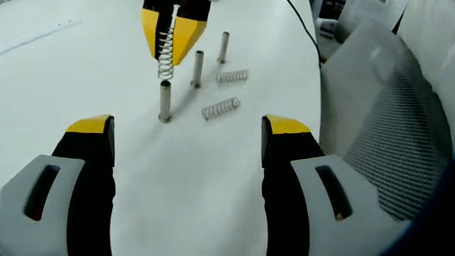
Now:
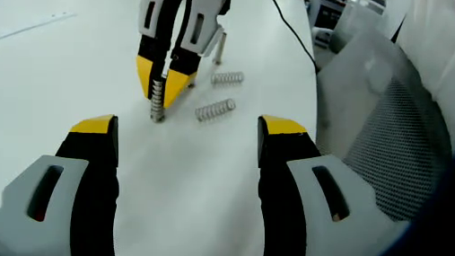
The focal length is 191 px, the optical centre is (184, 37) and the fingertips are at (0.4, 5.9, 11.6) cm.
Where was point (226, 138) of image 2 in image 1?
[231, 135]
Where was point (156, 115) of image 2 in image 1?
[164, 115]
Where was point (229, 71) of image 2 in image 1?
[233, 70]
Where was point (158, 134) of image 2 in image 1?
[165, 134]
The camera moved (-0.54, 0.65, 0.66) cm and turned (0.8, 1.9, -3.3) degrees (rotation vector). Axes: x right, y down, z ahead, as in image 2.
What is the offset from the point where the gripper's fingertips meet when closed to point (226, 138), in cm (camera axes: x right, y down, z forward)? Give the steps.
In image 1: (231, 135)
Lens distortion: too large to triangulate
Depth by eye ≈ 19.2 cm
Right of the camera ≈ 4.8 cm
Down from the camera ≈ 11.6 cm
From the fingertips = (right, down, depth) − fingertips = (4.8, 11.6, 19.2) − (0.4, 5.9, 11.6) = (4.4, 5.7, 7.6) cm
Between the fingers? no
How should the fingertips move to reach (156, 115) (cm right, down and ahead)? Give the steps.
In image 1: (164, 115)
Lens distortion: small
With the camera's turn undone = (164, 115) rotated by (-0.8, -1.9, 3.3) degrees = (153, 117)
Disparity in x = 153 − 156 = -3 px, too small to triangulate
Depth by eye ≈ 19.8 cm
Right of the camera ≈ -3.1 cm
Down from the camera ≈ 8.7 cm
From the fingertips = (right, down, depth) − fingertips = (-3.1, 8.7, 19.8) − (0.4, 5.9, 11.6) = (-3.5, 2.8, 8.2) cm
Between the fingers? no
